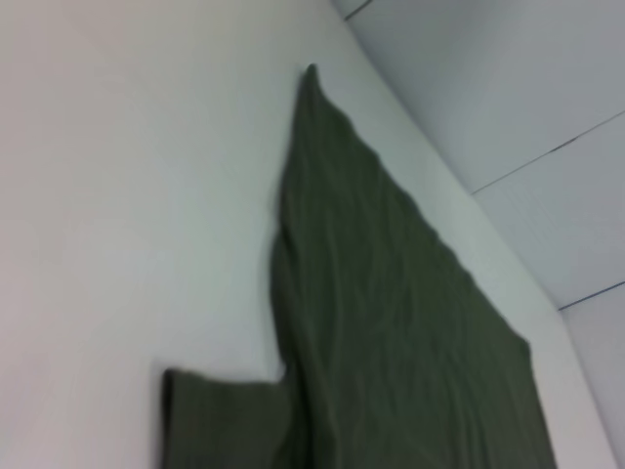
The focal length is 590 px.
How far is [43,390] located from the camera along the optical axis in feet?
0.701

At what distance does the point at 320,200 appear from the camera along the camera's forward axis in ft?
1.636

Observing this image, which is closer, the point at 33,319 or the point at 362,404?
the point at 33,319

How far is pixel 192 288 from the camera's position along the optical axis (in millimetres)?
309

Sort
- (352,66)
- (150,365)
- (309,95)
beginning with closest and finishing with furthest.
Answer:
1. (150,365)
2. (309,95)
3. (352,66)

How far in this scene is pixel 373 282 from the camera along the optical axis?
1.667 feet

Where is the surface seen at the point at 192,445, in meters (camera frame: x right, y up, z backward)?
(-0.048, -0.089, -0.257)

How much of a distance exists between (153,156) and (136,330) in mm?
115

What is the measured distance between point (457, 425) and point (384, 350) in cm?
10.8

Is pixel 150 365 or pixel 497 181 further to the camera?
pixel 497 181

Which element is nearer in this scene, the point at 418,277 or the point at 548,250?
the point at 418,277

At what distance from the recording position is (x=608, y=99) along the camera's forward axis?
3.028 ft

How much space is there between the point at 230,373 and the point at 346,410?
0.097 m

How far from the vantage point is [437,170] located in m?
0.938

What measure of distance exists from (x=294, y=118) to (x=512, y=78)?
1.668 ft

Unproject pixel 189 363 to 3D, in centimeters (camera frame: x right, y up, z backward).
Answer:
(-5.4, -5.9, -28.1)

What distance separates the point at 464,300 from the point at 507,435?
0.160 m

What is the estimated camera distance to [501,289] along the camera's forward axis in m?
0.894

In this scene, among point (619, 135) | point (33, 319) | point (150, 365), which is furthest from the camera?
point (619, 135)

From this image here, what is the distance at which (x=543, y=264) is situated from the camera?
114.8 cm

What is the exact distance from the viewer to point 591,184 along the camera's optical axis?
1.024 meters

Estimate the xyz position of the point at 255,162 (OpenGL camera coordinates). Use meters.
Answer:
(-0.037, 0.056, -0.440)

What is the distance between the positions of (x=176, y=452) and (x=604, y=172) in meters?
0.962
